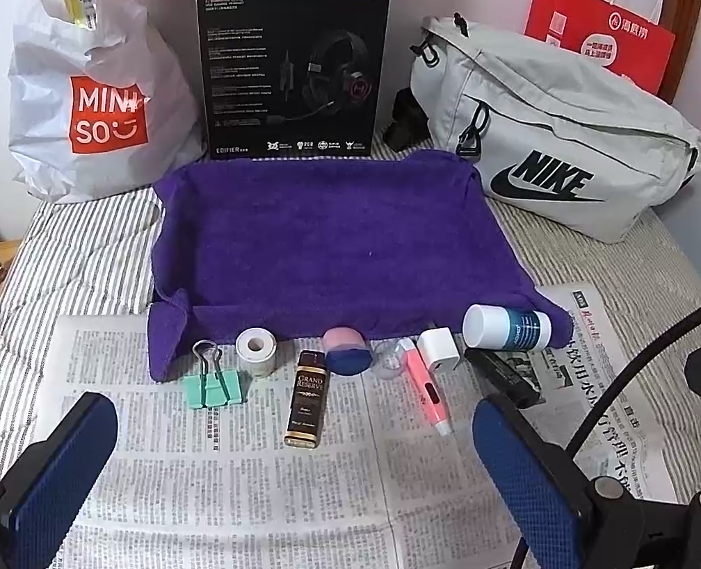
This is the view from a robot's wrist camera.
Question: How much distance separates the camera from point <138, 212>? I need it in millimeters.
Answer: 437 mm.

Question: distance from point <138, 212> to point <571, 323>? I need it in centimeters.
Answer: 47.1 cm.

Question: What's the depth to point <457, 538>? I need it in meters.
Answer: 0.253 m.

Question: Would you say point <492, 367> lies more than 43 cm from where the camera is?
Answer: No.

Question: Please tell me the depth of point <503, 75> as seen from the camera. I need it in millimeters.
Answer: 415 mm.

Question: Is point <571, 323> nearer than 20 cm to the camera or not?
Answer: No.

